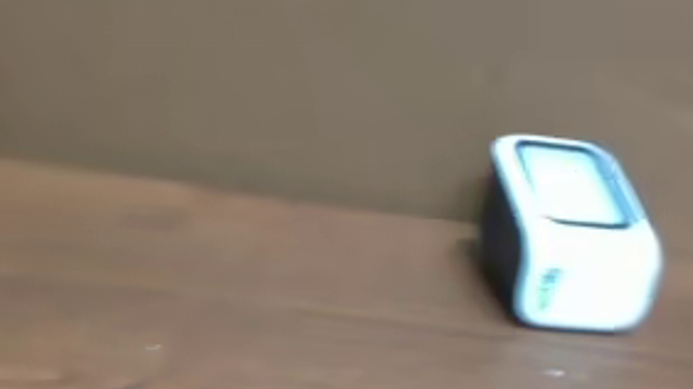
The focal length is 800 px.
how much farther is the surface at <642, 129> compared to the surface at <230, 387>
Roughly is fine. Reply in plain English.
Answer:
From the camera, the surface at <642, 129> is more distant than the surface at <230, 387> by 238 mm.
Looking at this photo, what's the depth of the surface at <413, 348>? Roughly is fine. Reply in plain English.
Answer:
In this image, the depth of the surface at <413, 348> is roughly 470 mm.
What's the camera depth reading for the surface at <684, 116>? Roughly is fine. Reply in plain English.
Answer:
The camera sees the surface at <684, 116> at a depth of 639 mm.
